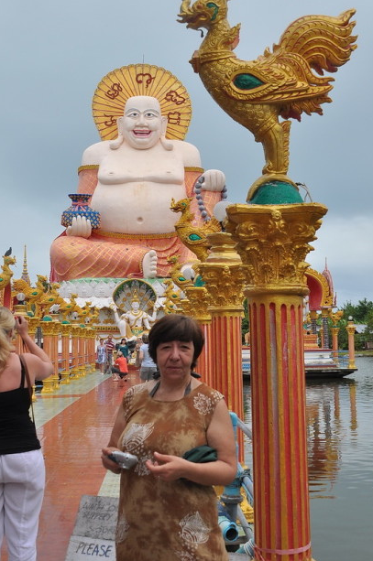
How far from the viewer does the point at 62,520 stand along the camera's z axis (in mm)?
6521

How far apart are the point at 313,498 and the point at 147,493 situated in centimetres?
809

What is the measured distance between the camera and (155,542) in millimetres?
2611

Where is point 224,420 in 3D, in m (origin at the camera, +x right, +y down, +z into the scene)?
(0.14, 0.50, 2.62)

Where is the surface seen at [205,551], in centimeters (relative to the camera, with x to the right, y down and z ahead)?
(7, 95, 260)

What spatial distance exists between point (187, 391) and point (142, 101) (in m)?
37.0

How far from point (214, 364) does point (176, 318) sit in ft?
16.4

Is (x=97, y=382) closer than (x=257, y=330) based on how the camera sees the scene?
No

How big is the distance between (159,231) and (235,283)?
3190 cm

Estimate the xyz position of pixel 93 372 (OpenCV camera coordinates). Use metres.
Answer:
(-4.23, 4.12, 32.93)

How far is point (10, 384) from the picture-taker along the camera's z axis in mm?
3856

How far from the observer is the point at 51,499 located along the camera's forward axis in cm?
740

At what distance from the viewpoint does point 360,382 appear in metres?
31.5

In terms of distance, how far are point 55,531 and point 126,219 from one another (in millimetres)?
32721

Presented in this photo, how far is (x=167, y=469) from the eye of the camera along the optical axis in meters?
2.43

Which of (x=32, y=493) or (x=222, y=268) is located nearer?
(x=32, y=493)

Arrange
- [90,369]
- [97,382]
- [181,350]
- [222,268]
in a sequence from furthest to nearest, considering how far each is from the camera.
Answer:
[90,369], [97,382], [222,268], [181,350]

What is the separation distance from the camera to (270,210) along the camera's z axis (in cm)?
407

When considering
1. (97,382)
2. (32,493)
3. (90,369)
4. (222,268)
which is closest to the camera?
(32,493)

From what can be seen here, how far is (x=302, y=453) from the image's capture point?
13.6 ft

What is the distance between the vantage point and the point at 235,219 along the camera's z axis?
13.6 ft

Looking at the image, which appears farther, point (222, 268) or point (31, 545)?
point (222, 268)

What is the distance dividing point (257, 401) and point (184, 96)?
37.8 meters
